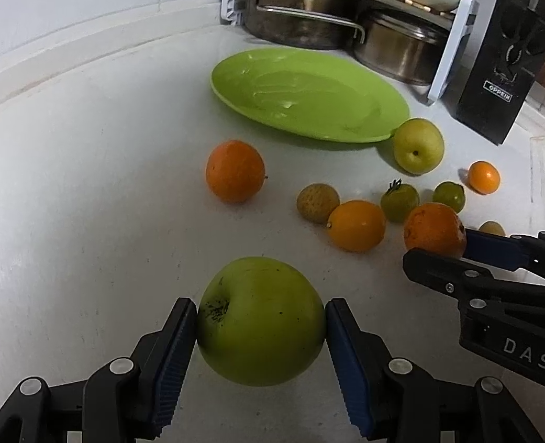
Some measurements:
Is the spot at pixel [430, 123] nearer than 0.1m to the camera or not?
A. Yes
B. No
B
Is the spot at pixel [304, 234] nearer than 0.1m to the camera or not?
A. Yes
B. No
B
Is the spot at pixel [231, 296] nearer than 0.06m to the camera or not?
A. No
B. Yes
A
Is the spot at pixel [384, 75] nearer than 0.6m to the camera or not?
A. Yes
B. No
A
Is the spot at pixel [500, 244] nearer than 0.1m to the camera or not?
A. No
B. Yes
A
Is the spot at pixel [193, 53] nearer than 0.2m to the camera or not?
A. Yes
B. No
B
